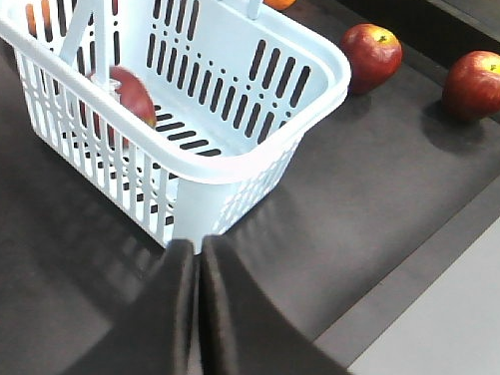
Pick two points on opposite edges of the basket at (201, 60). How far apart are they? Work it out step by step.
Physical size ≈ 24.4 cm
Opposite edges: (47, 142), (284, 16)
Size in the image = √((284 − 47)² + (142 − 16)²) = 268 px
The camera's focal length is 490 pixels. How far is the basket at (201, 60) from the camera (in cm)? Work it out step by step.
Depth = focal length × physical size ÷ size in the image = 490 × 24.4 ÷ 268 = 44.6 cm
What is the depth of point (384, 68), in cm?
57.4
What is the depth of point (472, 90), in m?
0.570
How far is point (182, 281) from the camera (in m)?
0.093
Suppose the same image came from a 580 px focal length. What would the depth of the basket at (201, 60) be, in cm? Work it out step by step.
Depth = focal length × physical size ÷ size in the image = 580 × 24.4 ÷ 268 = 52.8 cm
